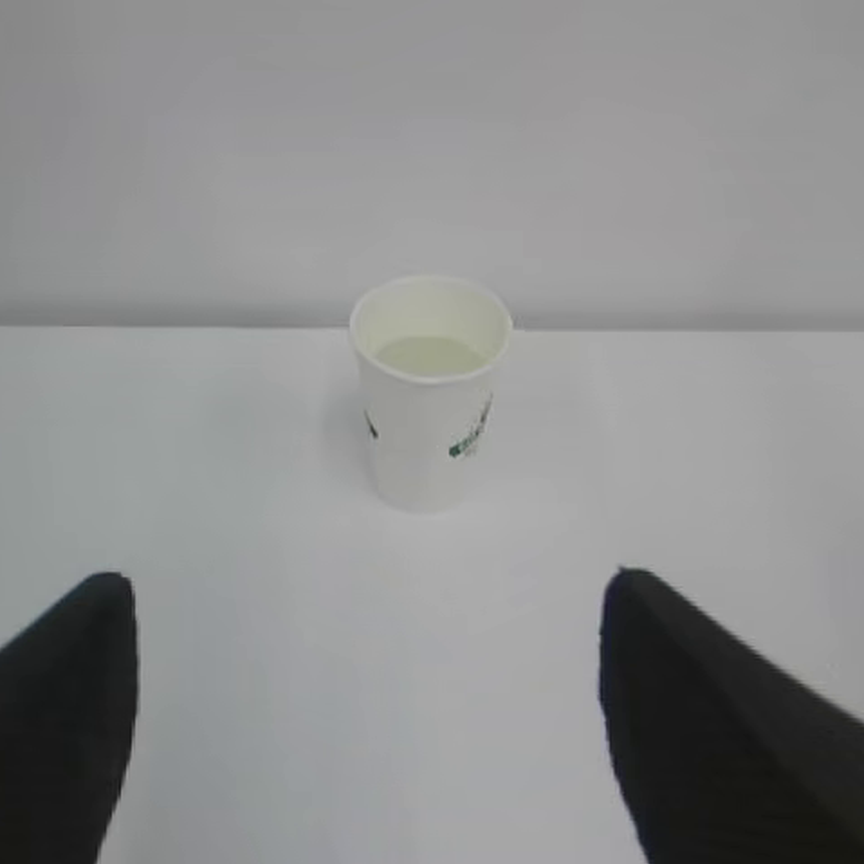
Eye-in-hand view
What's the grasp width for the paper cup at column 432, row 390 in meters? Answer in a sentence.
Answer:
Side to side, the width of the paper cup at column 432, row 390 is about 0.068 meters.
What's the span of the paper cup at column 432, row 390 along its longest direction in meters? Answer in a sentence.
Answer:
Lengthwise, the paper cup at column 432, row 390 comes in at around 0.128 meters.
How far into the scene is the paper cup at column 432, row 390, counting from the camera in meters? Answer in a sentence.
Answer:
Measured from the camera, the paper cup at column 432, row 390 is 0.416 meters away.
